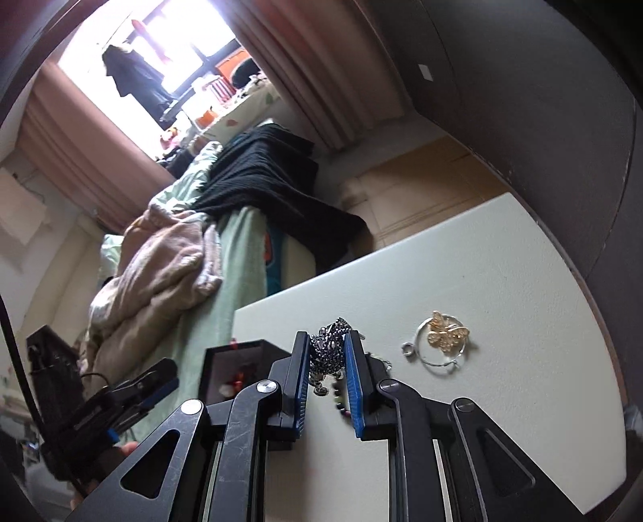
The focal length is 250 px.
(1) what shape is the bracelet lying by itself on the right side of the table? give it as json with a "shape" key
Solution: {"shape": "round open ring"}
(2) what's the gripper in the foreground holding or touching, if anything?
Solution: it's got a bunched-up piece of dark silvery jewelry between its fingers.
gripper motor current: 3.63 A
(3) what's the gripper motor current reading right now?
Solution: 3.63 A
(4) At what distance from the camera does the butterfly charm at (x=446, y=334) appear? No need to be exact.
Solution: Roughly 21 centimeters.
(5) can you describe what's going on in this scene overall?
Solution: a black gripper is working over a white table in a bedroom, with some jewelry on the table and a small dark box next to it. behind the table there's an unmade bed with a green sheet, a beige blanket and some dark fabric on it. pinkish curtains hang by a bright window with clutter around it.
